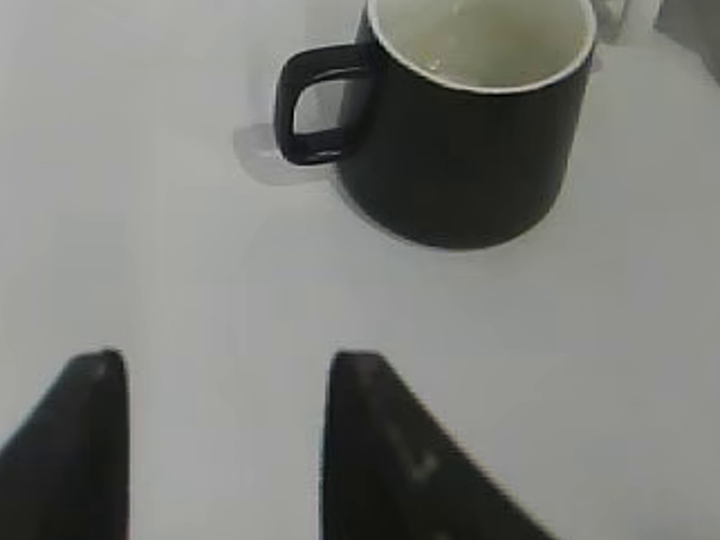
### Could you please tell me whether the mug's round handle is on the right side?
No, it's squarish and on the left.

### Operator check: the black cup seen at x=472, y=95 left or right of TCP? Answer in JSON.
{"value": "right"}

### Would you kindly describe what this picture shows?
A dark mug with a pale interior sits on a plain white surface, with two dark gripper fingers reaching in from the bottom of the view.

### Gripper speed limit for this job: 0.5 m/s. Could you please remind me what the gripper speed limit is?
0.5 m/s

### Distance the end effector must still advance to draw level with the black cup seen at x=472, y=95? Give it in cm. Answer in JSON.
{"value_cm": 25.3}

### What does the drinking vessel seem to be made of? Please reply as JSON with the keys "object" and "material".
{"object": "mug", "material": "probably glazed ceramic or enamel"}

